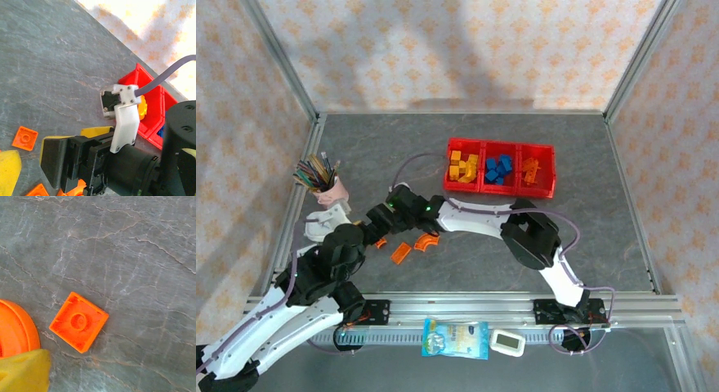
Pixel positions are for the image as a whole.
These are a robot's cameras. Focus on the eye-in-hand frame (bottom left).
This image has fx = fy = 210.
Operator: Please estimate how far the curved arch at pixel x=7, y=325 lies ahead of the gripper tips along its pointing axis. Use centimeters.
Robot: About 5.9 cm.
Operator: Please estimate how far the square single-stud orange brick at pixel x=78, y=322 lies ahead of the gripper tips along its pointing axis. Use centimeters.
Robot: About 5.5 cm.
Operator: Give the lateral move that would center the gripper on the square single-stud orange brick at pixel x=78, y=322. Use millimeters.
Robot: My estimate is 36 mm left.
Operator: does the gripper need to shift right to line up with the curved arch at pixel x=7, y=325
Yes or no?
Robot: No
